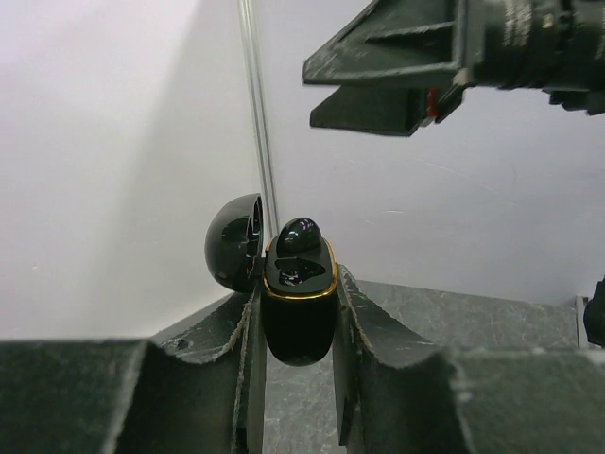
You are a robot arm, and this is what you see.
The offset in depth of the spot at pixel (x=371, y=257) relative to the spot at pixel (x=574, y=218) is 245 millimetres.
Of the spot at pixel (x=104, y=60) and the spot at pixel (x=290, y=135), the camera is farther from the spot at pixel (x=290, y=135).
Between the spot at pixel (x=319, y=63) and the spot at pixel (x=259, y=96), the greater distance from the camera belongs to the spot at pixel (x=259, y=96).
